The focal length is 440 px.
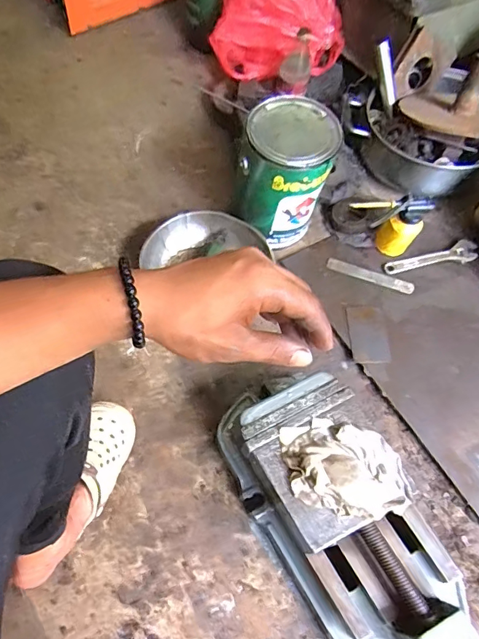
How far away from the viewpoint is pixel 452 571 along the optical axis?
627 mm

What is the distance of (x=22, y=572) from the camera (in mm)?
497

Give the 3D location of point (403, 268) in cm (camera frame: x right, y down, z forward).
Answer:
(31.7, -8.3, 97.7)

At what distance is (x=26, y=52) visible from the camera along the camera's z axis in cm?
125.9

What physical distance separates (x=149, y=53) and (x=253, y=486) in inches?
47.33

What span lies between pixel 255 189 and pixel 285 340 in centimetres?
60.7

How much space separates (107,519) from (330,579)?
350mm

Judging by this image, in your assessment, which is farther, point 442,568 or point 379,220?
point 379,220

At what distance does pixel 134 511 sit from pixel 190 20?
123.7cm

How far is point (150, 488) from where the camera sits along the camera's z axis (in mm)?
683

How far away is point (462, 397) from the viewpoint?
2.778ft

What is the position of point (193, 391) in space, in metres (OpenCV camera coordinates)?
(-0.088, 0.139, 0.790)

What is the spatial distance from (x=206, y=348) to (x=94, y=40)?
1320 millimetres

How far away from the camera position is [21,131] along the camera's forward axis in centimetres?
109.5

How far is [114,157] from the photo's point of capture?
107.1 centimetres

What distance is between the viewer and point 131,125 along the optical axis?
1.105 metres

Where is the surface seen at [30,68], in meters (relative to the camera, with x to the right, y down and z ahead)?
(-0.569, -0.647, 1.238)

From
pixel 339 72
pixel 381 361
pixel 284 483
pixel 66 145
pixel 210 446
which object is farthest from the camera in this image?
pixel 339 72

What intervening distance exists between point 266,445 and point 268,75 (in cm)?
89.3

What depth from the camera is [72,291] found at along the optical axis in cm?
27.4

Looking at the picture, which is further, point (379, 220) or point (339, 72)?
point (339, 72)

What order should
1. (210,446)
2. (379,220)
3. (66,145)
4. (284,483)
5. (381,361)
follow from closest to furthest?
(284,483)
(210,446)
(381,361)
(379,220)
(66,145)

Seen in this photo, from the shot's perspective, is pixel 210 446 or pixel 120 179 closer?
pixel 210 446
